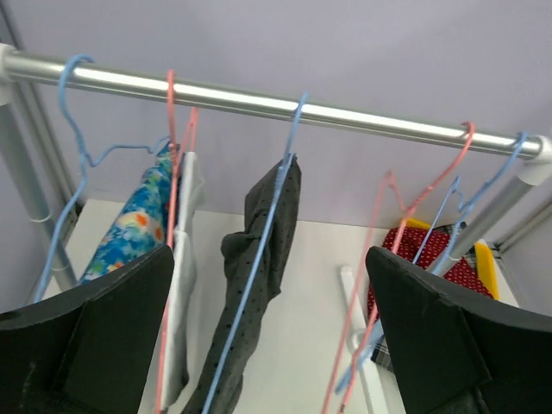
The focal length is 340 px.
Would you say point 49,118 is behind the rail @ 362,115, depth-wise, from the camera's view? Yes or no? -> yes
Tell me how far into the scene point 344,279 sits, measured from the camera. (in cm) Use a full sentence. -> In camera coordinates, point 344,279 has a depth of 78.1 cm.
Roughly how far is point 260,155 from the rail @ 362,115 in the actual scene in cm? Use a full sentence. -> The direct distance between point 260,155 and the rail @ 362,115 works out to 46.7 cm.
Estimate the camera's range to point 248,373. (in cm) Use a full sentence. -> The distance between the lens and point 248,373 is 63.0 cm.
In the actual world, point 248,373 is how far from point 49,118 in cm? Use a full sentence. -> A string stretched from point 248,373 to point 49,118 would measure 61.2 cm.
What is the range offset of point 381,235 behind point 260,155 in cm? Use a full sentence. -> The depth of point 381,235 minus the depth of point 260,155 comes out to 19.6 cm.
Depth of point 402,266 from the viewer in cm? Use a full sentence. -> The camera is separated from point 402,266 by 11.5 cm.
